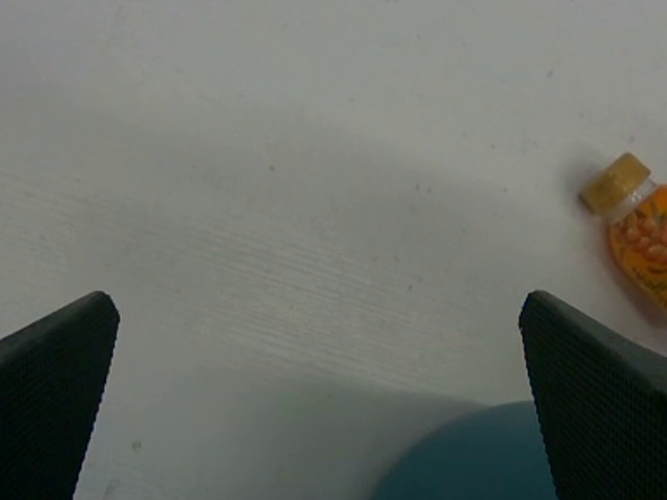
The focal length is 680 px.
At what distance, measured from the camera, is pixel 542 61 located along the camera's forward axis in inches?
17.29

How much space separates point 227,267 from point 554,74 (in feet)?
0.83

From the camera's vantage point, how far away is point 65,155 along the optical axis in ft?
1.08

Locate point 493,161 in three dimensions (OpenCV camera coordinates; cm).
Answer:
(9.9, -5.5, 41.5)

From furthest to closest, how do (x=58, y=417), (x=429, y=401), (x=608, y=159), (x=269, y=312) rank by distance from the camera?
(x=608, y=159) > (x=429, y=401) > (x=269, y=312) > (x=58, y=417)

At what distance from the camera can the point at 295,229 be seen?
1.196 ft

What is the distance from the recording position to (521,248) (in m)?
0.41

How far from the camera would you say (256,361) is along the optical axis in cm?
34.8

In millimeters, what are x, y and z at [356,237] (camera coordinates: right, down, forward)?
(13, -7, 376)

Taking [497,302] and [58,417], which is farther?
[497,302]

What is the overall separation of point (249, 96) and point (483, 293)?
0.574ft

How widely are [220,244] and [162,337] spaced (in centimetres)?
5.4

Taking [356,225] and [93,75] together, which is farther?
[356,225]

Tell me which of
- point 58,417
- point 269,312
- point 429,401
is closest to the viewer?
point 58,417

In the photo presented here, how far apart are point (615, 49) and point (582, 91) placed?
0.05m

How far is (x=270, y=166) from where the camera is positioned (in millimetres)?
365

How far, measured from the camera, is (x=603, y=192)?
41.0 cm

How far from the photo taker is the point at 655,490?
0.09 meters

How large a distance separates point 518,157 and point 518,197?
2.6 centimetres

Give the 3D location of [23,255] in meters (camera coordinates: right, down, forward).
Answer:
(-0.144, 0.002, 0.317)

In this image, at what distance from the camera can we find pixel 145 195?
34.0 cm

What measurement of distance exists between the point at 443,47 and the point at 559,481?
33.3cm

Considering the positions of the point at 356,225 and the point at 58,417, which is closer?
the point at 58,417
